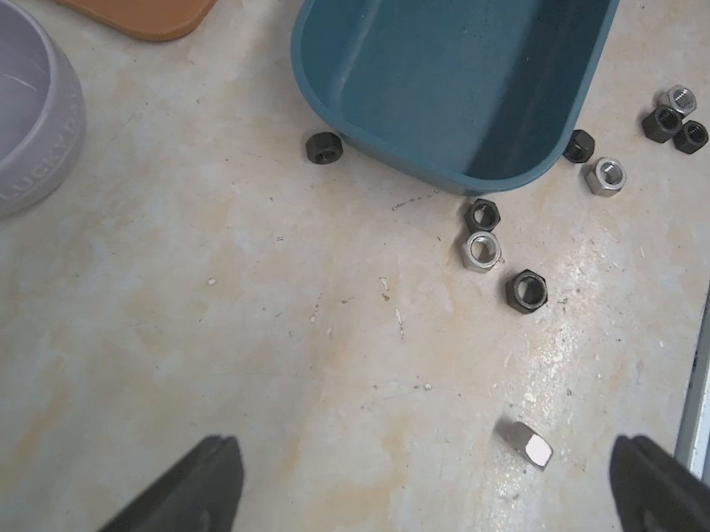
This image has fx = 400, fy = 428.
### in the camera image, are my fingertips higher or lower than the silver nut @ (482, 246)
Lower

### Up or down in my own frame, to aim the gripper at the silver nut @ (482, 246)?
Down

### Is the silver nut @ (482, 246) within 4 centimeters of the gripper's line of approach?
Nope

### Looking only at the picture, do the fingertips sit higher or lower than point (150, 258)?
Lower

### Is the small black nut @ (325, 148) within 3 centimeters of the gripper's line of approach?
Nope

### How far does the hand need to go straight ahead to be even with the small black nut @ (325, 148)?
18.6 centimeters

